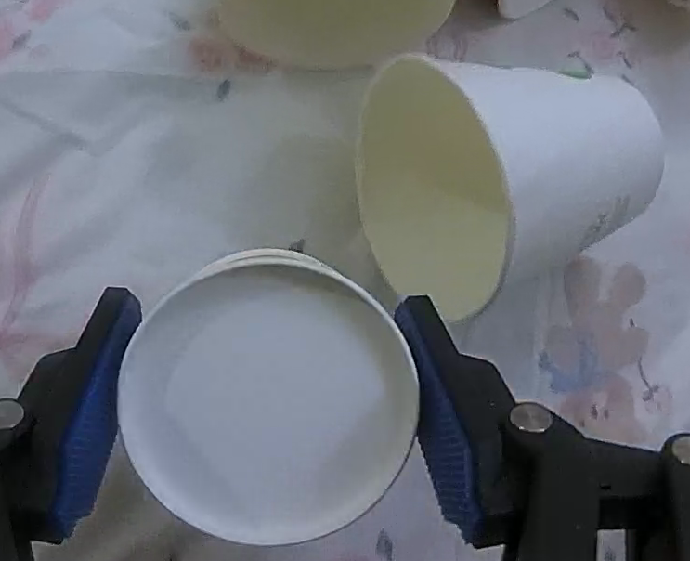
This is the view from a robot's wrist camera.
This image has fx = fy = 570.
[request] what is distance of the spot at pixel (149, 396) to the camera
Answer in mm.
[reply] I'd estimate 91 mm.
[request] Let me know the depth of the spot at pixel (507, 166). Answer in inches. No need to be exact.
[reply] Maybe 5 in.
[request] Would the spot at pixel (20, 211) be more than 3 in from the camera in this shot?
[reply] yes
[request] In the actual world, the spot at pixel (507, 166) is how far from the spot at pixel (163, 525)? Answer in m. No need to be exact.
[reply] Approximately 0.14 m.
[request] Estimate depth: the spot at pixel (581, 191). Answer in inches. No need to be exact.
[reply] Roughly 5 in.
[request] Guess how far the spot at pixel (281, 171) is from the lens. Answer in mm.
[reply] Its depth is about 180 mm.
